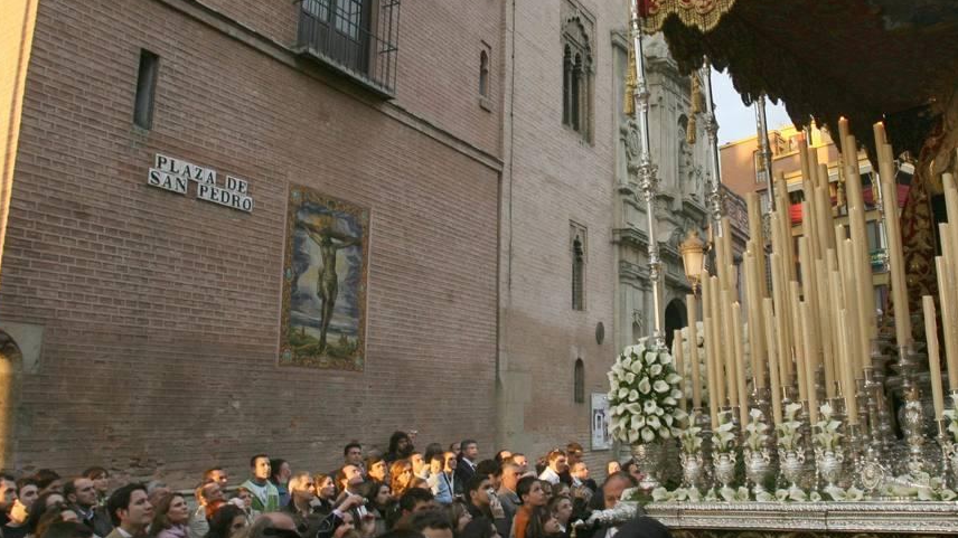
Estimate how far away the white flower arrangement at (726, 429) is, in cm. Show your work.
Edges: (725, 411), (725, 453)
Real size: about 23.7 cm
Size in the image = 453 - 411 = 42 px
Focal length: about 920 px
Distance from the camera = focal length * real size / size in the image = 920 * 23.7 / 42 = 519.1 cm
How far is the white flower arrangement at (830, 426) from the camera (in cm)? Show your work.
Edges: (828, 402), (828, 450)
Real size: about 24.9 cm
Size in the image = 450 - 402 = 48 px
Distance from the camera = focal length * real size / size in the image = 920 * 24.9 / 48 = 477.2 cm
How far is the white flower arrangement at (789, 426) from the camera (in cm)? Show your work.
Edges: (790, 400), (788, 451)
Real size: about 27.1 cm
Size in the image = sqrt((790 - 788)^2 + (451 - 400)^2) = 51 px
Distance from the camera = focal length * real size / size in the image = 920 * 27.1 / 51 = 488.9 cm
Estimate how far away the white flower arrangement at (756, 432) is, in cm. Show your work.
Edges: (756, 407), (754, 451)
Real size: about 24.1 cm
Size in the image = sqrt((756 - 754)^2 + (451 - 407)^2) = 44 px
Distance from the camera = focal length * real size / size in the image = 920 * 24.1 / 44 = 503.9 cm
